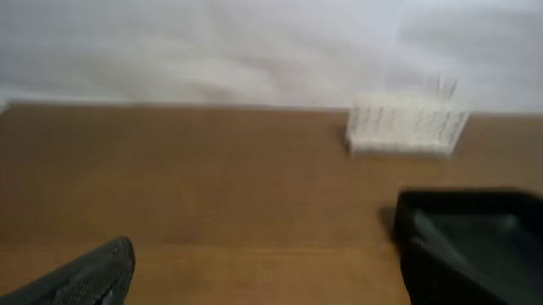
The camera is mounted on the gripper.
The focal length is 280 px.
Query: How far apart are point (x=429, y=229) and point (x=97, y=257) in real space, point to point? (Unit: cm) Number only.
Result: 34.7
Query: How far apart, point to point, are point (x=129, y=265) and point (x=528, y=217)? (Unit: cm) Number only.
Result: 43.9
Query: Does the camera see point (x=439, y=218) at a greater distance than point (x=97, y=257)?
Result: yes
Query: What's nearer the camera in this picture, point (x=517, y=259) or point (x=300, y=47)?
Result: point (x=517, y=259)
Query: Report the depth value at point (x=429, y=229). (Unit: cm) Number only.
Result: 32.2
